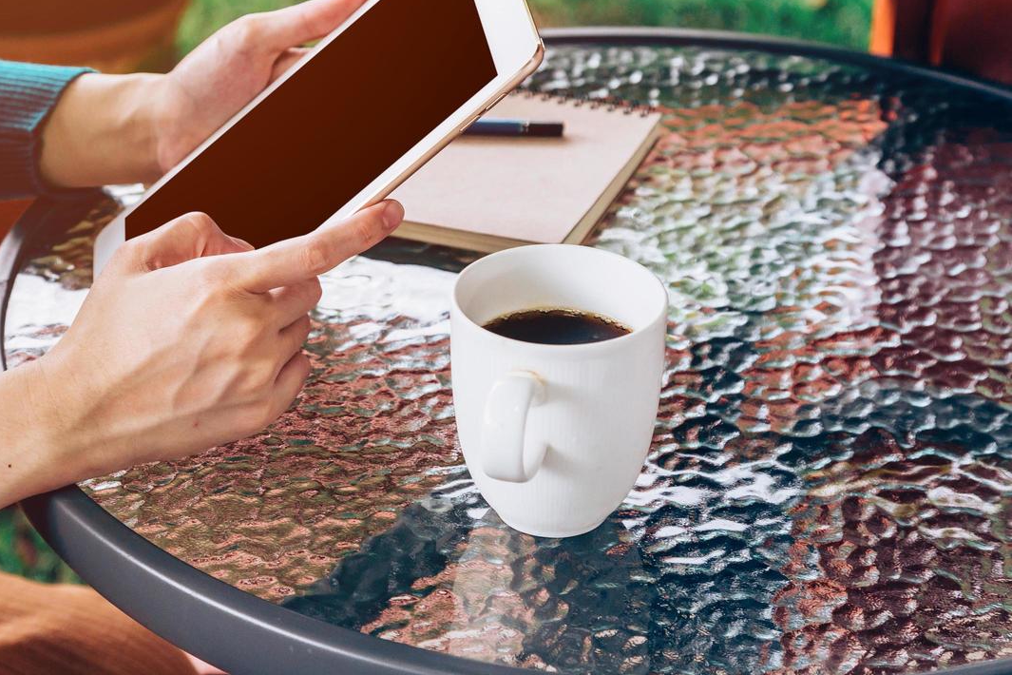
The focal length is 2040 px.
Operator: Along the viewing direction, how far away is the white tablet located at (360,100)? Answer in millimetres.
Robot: about 803 millimetres
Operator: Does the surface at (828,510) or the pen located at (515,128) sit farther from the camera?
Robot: the pen located at (515,128)
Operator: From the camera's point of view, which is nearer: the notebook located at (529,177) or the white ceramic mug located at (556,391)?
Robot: the white ceramic mug
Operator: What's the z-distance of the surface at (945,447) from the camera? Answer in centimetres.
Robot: about 74.5 centimetres
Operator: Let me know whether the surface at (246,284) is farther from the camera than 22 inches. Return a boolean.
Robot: true
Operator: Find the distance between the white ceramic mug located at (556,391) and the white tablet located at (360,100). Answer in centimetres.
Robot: about 18.5 centimetres
